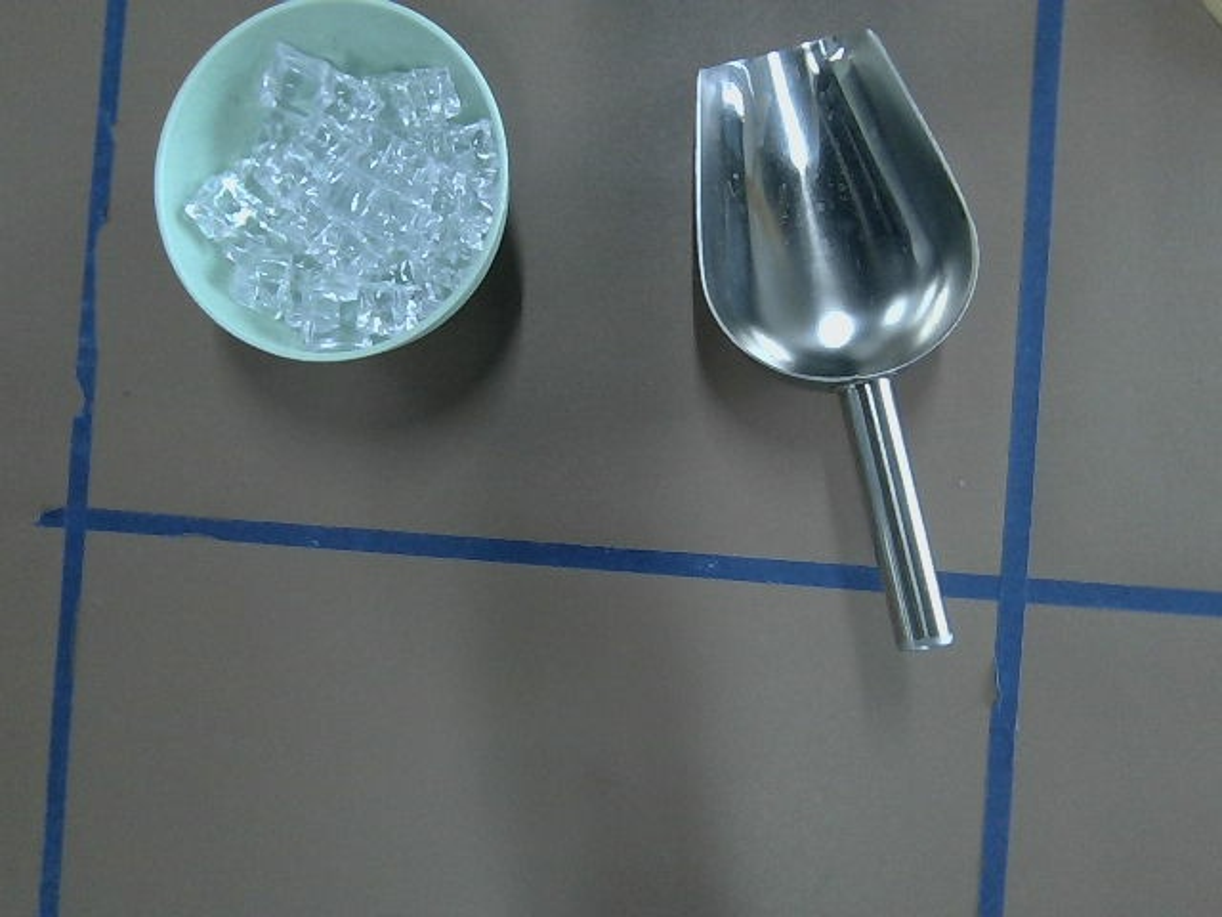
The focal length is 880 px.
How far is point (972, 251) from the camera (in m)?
0.311
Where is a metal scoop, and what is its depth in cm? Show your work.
Location: (833, 224)
Endpoints: (785, 49), (937, 643)
Size in pixels = sqrt((937 - 785)^2 + (643 - 49)^2) = 613 px
Real size: about 23.2 cm
Depth = focal length * real size / size in pixels = 880 * 23.2 / 613 = 33.3 cm
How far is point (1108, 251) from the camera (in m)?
0.346
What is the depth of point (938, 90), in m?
0.354
